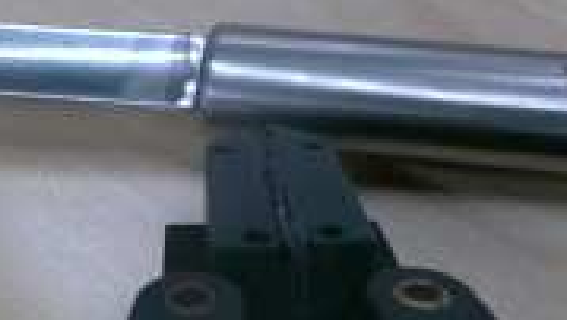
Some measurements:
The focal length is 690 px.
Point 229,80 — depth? 99 millimeters.
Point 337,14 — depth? 143 millimeters.
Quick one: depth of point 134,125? 129 millimeters.
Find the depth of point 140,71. 105 millimeters.
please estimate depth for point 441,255 117 millimeters.
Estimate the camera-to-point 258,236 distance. 78 millimeters.
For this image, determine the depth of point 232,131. 104 millimeters.
